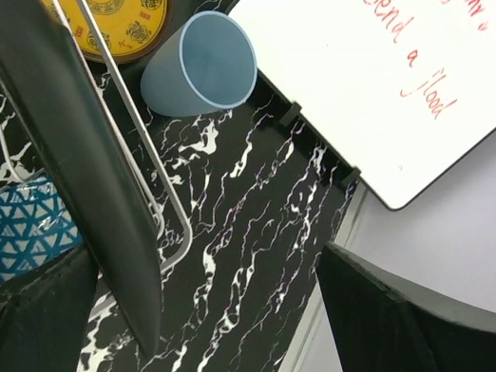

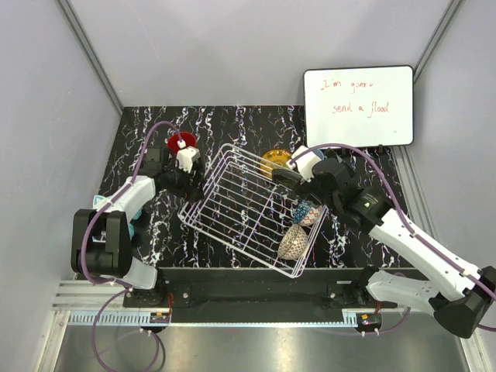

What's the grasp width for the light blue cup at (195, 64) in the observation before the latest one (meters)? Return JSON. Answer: {"answer_m": 0.077}
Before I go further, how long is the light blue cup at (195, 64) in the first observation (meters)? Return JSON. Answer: {"answer_m": 0.112}
